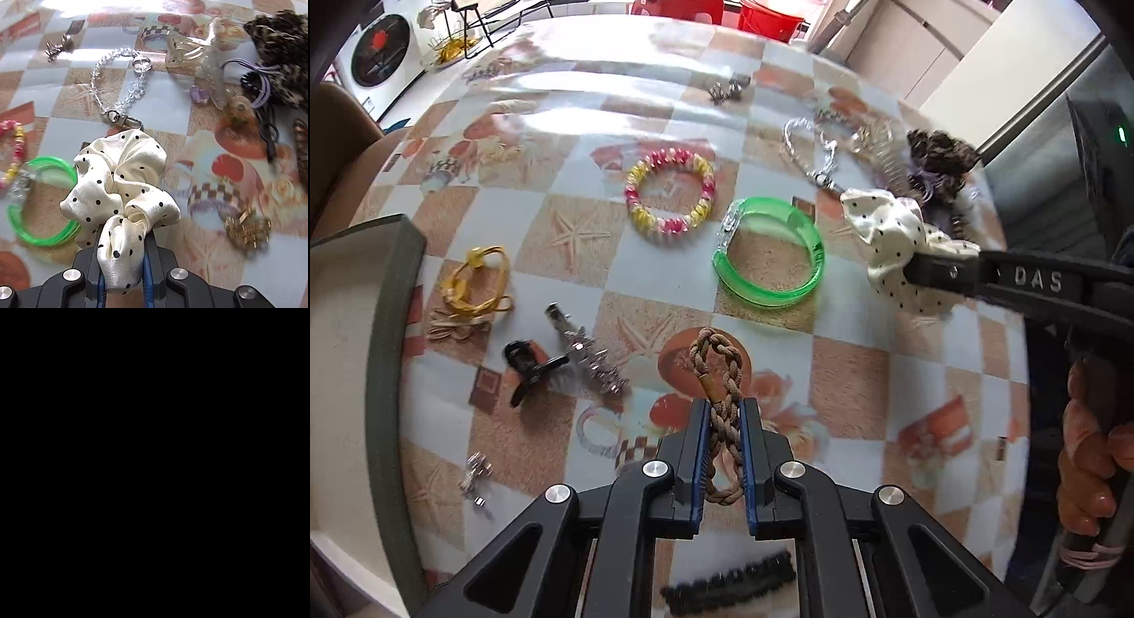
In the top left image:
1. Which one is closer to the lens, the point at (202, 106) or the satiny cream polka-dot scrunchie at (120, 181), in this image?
the satiny cream polka-dot scrunchie at (120, 181)
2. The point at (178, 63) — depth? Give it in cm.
19.5 centimetres
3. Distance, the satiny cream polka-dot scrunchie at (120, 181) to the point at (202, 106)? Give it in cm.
11.3 centimetres
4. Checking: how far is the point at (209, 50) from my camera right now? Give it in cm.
18.2 centimetres
